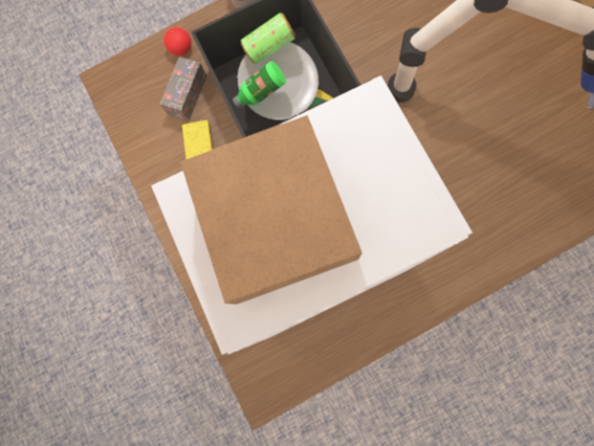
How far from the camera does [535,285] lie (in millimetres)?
1641

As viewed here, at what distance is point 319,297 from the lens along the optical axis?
2.069 feet

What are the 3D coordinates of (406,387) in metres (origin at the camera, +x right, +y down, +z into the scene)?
(0.399, 0.601, 1.601)

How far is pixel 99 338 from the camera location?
1717mm

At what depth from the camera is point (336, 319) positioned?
1.080 m

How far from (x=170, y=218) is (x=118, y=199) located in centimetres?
128.8

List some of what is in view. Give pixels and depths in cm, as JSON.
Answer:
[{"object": "can", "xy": [268, 38], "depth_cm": 104.6}, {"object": "plate", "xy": [296, 85], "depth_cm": 114.4}, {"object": "bottle", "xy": [260, 85], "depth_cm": 104.8}, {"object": "box", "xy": [270, 211], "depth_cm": 58.4}]

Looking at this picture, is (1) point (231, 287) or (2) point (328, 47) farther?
(2) point (328, 47)

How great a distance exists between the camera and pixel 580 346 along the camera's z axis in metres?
1.587

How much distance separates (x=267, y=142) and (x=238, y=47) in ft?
2.349

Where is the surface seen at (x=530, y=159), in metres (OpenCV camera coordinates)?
(0.599, -0.163, 1.126)

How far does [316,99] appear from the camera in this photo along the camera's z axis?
113.7 cm

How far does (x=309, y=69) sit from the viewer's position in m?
1.139

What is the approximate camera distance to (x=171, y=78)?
1.168 meters

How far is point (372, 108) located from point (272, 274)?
31.0 centimetres

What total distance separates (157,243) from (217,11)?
925 mm

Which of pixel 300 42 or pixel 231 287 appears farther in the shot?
pixel 300 42

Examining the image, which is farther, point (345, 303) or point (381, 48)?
point (381, 48)
